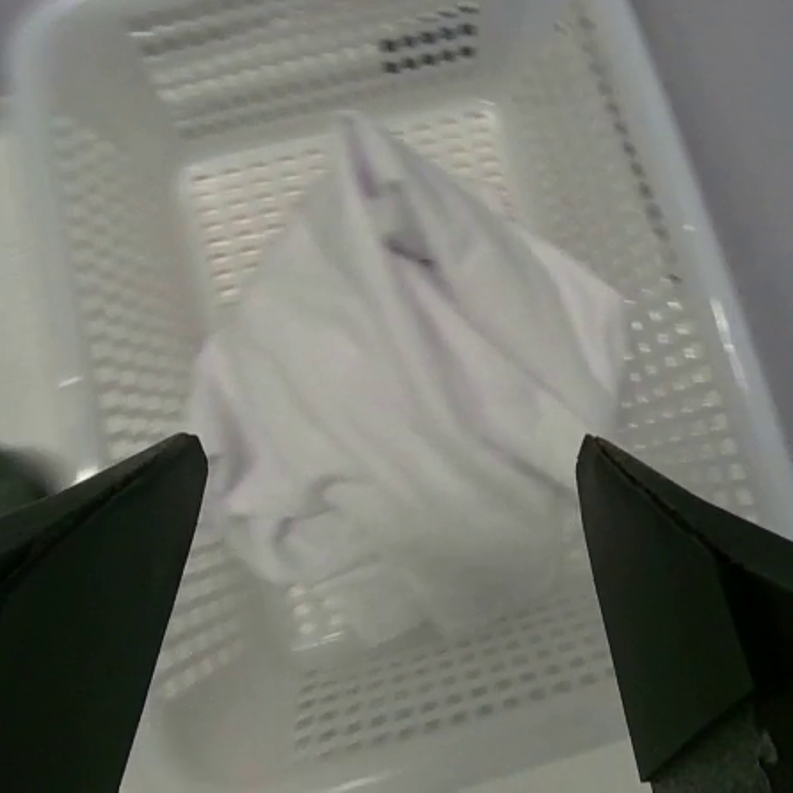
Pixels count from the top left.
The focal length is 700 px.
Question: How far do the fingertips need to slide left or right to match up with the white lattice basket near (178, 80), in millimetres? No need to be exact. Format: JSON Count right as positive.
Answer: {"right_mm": -113}

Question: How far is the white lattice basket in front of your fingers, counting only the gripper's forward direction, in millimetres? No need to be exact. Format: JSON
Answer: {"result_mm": 246}

